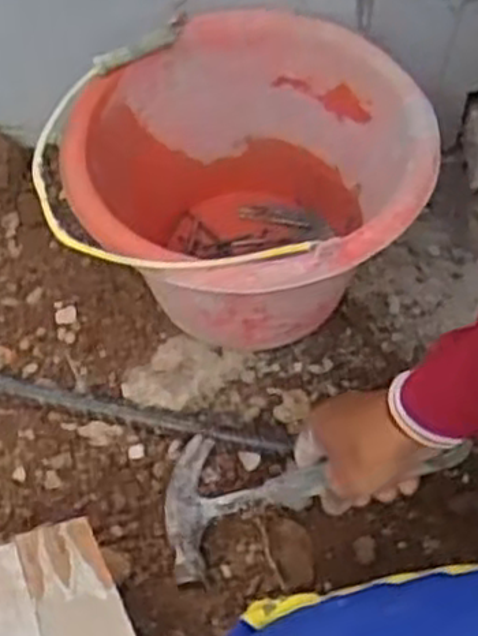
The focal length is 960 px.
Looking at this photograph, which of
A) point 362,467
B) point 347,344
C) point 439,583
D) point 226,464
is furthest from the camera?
point 347,344

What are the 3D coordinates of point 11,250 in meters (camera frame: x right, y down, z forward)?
(-0.230, -0.069, 0.965)

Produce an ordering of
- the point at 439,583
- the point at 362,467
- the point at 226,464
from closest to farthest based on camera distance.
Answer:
the point at 439,583 < the point at 362,467 < the point at 226,464

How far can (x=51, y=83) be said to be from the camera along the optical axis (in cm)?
98.9

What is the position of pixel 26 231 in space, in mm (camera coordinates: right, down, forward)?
(-217, -88, 972)

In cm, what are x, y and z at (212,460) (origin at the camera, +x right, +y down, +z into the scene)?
(-2.3, 12.4, 83.6)

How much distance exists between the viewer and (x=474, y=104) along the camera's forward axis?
3.161 feet

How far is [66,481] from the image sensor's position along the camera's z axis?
0.813m

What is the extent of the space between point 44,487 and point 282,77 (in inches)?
16.67

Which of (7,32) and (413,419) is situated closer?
(413,419)

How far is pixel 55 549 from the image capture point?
2.264ft

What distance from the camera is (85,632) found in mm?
624

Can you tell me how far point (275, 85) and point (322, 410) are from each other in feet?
1.124

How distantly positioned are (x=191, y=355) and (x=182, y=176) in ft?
0.602

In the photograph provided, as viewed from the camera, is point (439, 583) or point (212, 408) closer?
point (439, 583)

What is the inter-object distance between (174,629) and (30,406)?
0.776 feet

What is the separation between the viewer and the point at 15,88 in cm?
99.0

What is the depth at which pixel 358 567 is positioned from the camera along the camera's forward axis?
823mm

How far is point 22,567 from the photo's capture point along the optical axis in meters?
0.674

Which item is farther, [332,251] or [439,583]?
[332,251]

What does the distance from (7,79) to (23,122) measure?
0.160ft

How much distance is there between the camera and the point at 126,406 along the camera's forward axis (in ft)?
2.786

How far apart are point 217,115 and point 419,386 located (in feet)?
1.335
